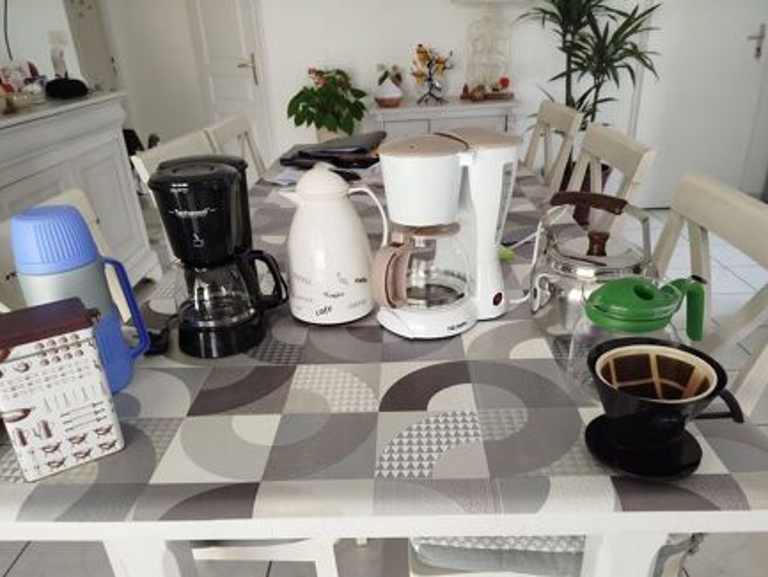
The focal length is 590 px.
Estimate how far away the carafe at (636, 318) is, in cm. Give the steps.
Endpoints: (568, 357), (704, 284)
Actual size ≈ 19.7 cm
Size in the image = √((704 − 568)² + (357 − 284)²) = 154 px
Depth = focal length × actual size / size in the image = 590 × 19.7 / 154 = 75.5 cm
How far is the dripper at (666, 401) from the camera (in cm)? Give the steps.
Endpoints: (589, 421), (744, 421)
Actual size ≈ 17.4 cm
Size in the image = 744 − 589 = 155 px
Depth = focal length × actual size / size in the image = 590 × 17.4 / 155 = 66.2 cm
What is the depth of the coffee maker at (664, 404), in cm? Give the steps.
Endpoints: (589, 422), (743, 422)
Actual size ≈ 17.4 cm
Size in the image = 743 − 589 = 154 px
Depth = focal length × actual size / size in the image = 590 × 17.4 / 154 = 66.7 cm
